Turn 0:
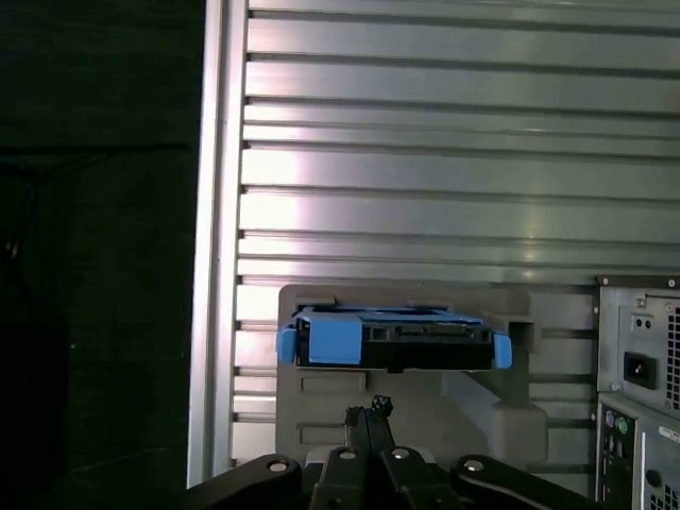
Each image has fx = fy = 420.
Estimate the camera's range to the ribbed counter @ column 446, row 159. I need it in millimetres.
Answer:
370 millimeters.
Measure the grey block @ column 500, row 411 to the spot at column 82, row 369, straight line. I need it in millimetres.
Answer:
1212 millimeters.
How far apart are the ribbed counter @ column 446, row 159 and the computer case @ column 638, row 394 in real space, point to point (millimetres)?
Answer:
245 millimeters.
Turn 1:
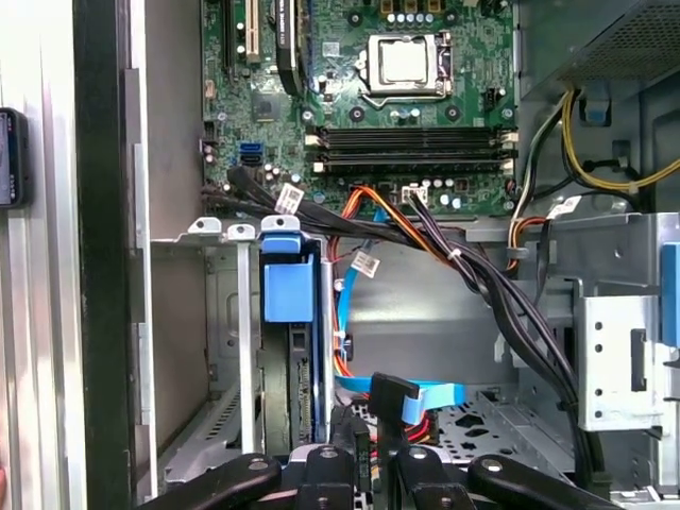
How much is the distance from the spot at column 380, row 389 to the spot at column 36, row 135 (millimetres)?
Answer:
361 millimeters.
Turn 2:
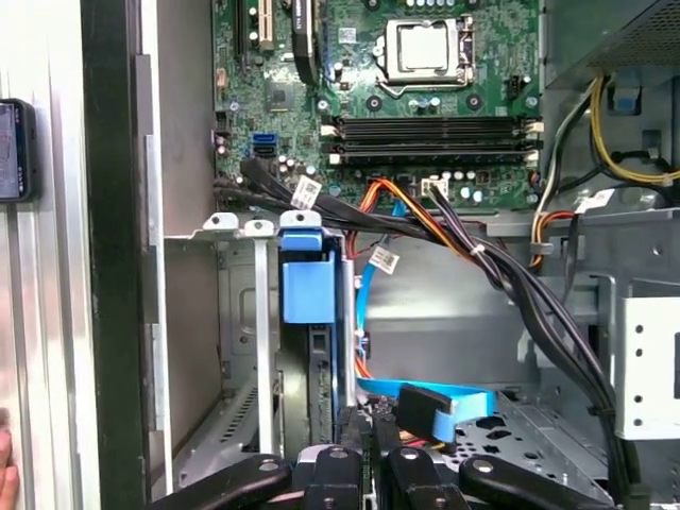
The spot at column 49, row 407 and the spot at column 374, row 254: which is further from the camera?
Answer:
The spot at column 49, row 407.
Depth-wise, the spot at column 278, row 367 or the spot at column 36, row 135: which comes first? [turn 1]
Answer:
The spot at column 278, row 367.
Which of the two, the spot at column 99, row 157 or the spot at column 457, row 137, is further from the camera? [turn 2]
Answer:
The spot at column 457, row 137.
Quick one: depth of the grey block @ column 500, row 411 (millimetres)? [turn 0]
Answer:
224 millimeters.
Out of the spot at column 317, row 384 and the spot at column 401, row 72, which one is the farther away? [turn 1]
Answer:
The spot at column 401, row 72.
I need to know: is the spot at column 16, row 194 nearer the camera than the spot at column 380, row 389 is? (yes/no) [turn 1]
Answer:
No.
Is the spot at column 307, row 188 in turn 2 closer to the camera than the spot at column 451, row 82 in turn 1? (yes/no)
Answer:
Yes.
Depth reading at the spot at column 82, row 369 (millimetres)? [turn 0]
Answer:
1125 millimeters.
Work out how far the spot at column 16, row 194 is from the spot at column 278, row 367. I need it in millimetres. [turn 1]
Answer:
286 millimeters.
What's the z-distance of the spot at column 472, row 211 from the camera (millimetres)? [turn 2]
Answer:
324 millimeters.
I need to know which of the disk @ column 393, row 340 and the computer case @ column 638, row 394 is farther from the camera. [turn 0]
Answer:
The computer case.
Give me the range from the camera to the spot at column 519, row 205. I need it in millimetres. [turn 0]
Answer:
370 millimeters.
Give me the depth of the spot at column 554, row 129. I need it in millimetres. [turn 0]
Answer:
373 millimeters.
